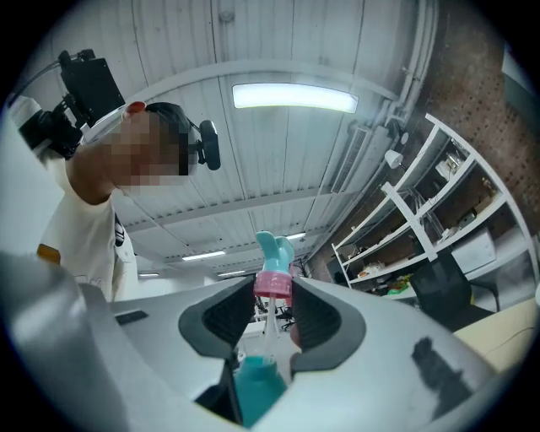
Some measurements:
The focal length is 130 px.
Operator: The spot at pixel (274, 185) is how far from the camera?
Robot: 2.262 meters
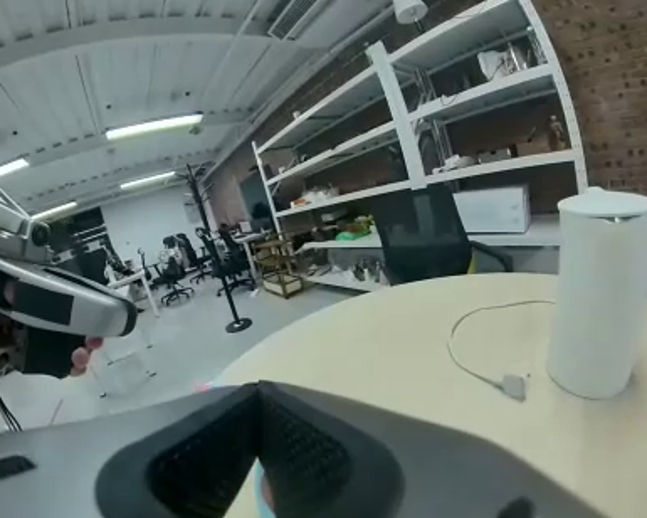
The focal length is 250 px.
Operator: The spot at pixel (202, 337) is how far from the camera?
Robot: 2.509 meters
